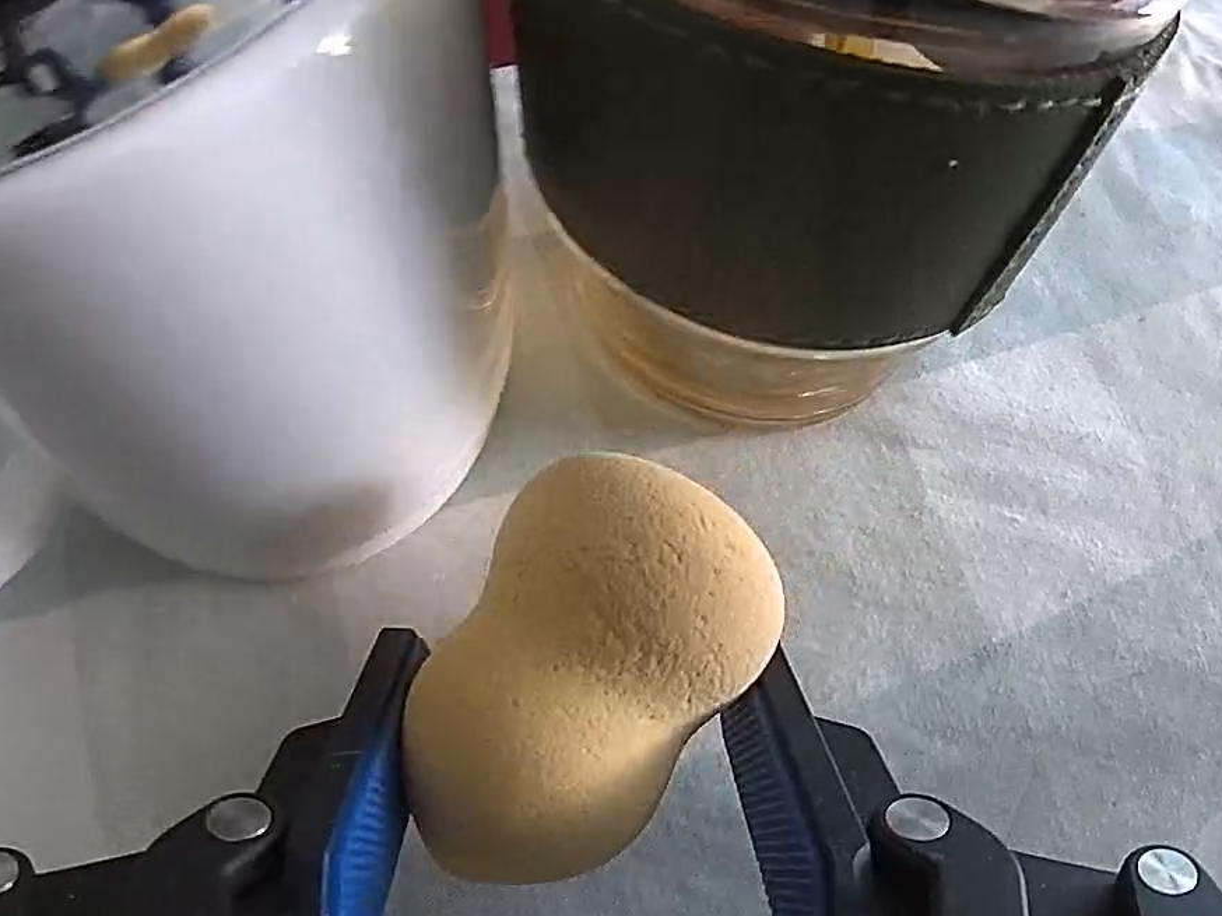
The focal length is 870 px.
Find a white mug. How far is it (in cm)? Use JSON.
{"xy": [232, 320], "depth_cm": 7.8}
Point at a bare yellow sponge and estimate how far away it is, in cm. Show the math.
Location: (629, 611)
Opposite edges: (464, 618), (687, 741)
Size in the image = √((687 − 464)² + (741 − 618)²) = 255 px
Real size ≈ 3.0 cm
Distance = focal length × real size / size in the image = 870 × 3.0 / 255 = 10.2 cm
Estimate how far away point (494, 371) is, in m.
0.136
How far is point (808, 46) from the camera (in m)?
0.068
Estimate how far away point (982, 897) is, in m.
0.064
